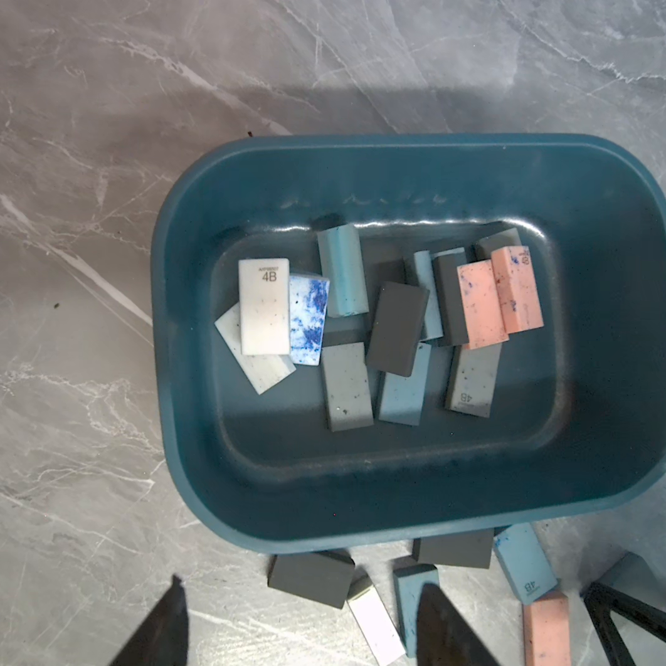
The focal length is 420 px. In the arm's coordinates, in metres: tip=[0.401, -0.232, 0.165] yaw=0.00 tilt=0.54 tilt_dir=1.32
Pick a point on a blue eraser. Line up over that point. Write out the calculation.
Blue eraser: pixel (308, 286)
Going straight down, the gripper lands at: (270, 481)
Gap right in the picture ≈ 0.018 m
Gap up in the picture ≈ 0.096 m
Picture right, in the arm's axes = (cos(yaw), sin(yaw)) = (cos(0.00), sin(0.00)) = (1.000, 0.000)
Picture up, in the arm's axes = (-sin(yaw), cos(yaw)) = (0.000, 1.000)
Move = gap right * picture right + gap up * picture up = 0.018 * (1.000, 0.000) + 0.096 * (0.000, 1.000) = (0.018, 0.096) m
Goal = tip + move = (0.401, -0.232) + (0.018, 0.096) = (0.419, -0.136) m
Length of the move = sqrt(0.018^2 + 0.096^2) = 0.098 m
Lined up before moving (within 0.02 m)? 0.098 >= 0.02, so no
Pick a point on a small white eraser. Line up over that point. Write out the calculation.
Small white eraser: pixel (263, 273)
Going straight down, the gripper lands at: (270, 481)
Gap right in the picture ≈ -0.005 m
Gap up in the picture ≈ 0.100 m
Picture right, in the arm's axes = (cos(yaw), sin(yaw)) = (cos(0.00), sin(0.00)) = (1.000, 0.000)
Picture up, in the arm's axes = (-sin(yaw), cos(yaw)) = (0.000, 1.000)
Move = gap right * picture right + gap up * picture up = -0.005 * (1.000, 0.000) + 0.100 * (0.000, 1.000) = (-0.005, 0.100) m
Goal = tip + move = (0.401, -0.232) + (-0.005, 0.100) = (0.396, -0.132) m
Length of the move = sqrt((-0.005)^2 + 0.100^2) = 0.100 m
Lined up before moving (within 0.02 m)? 0.100 >= 0.02, so no
